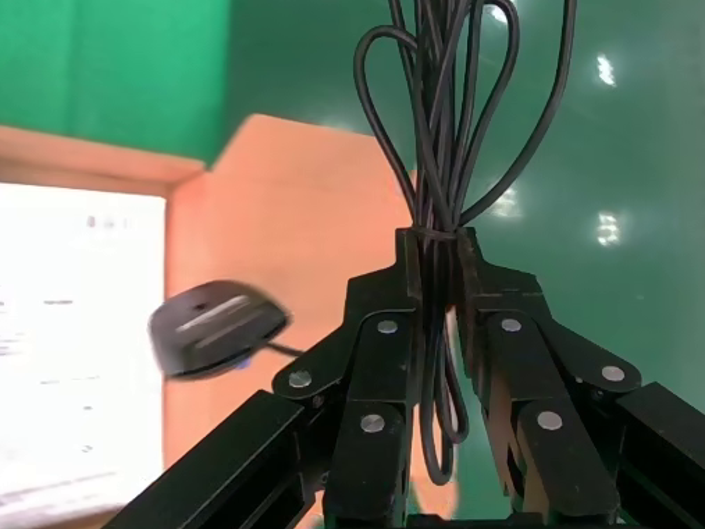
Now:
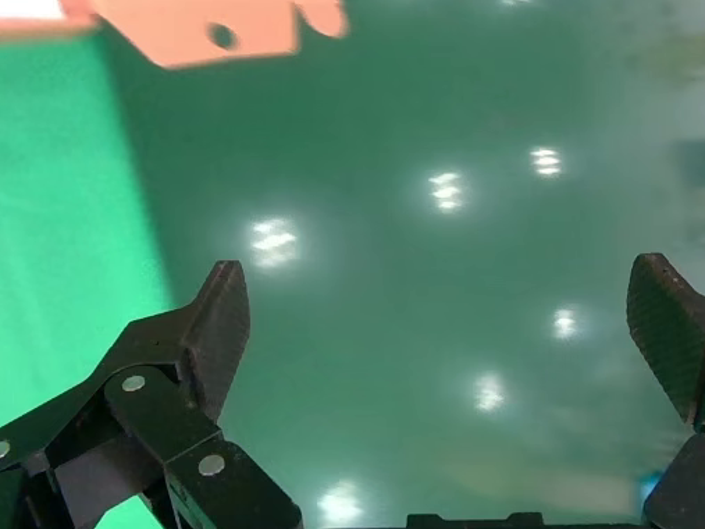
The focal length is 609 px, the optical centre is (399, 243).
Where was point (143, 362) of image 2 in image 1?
on the gripper
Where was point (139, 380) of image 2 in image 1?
on the gripper
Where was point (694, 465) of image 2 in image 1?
on the gripper
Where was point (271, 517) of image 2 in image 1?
on the gripper
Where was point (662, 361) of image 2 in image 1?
on the gripper
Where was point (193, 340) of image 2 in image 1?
on the gripper
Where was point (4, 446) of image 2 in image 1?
on the gripper
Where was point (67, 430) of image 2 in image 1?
on the gripper
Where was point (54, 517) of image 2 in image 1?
on the gripper
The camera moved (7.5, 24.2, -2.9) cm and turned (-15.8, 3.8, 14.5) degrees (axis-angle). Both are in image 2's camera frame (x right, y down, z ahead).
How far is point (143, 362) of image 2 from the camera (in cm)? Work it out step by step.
In image 1: it moves with the camera, so can't triangulate
Depth by eye ~ 10.7 cm
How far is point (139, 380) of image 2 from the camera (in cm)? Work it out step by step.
In image 1: it moves with the camera, so can't triangulate
Depth by eye ~ 10.0 cm
